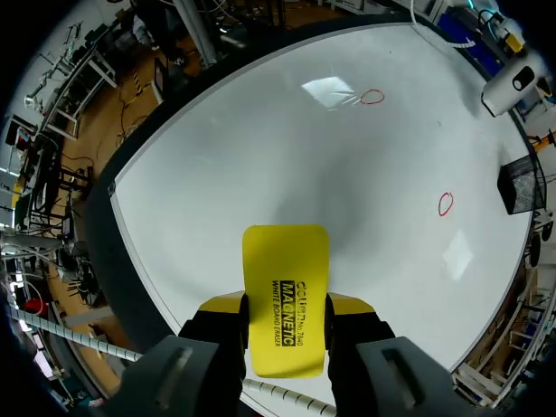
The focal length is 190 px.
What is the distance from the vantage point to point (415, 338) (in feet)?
0.47

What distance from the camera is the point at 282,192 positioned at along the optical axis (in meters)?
0.18

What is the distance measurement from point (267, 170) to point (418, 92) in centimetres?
26.0

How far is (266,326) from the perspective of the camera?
9.0 centimetres

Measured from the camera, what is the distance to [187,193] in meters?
0.20

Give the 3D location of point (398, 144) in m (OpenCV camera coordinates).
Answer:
(0.139, -0.076, 0.181)

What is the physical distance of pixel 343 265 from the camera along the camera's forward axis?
168mm

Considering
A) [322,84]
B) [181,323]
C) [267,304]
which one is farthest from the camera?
[322,84]

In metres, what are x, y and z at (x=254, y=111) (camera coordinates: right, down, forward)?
(-0.029, -0.114, 0.204)

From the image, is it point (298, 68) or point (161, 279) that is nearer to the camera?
point (161, 279)

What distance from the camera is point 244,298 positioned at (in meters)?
0.09

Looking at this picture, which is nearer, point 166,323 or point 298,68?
point 166,323

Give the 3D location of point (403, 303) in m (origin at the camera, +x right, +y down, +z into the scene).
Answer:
(0.134, 0.102, 0.153)

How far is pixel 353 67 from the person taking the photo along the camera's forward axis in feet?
0.67

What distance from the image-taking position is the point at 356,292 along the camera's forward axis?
0.16 meters

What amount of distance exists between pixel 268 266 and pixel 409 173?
0.609ft

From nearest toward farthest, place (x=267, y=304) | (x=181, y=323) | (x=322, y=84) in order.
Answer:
(x=267, y=304)
(x=181, y=323)
(x=322, y=84)

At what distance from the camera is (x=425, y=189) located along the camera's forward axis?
0.17 m

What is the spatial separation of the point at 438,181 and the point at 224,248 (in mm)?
257

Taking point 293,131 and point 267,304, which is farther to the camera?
point 293,131

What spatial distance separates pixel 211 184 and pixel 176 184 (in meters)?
0.05

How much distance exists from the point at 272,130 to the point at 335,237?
13.0 centimetres

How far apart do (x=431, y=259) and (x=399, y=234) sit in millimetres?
57
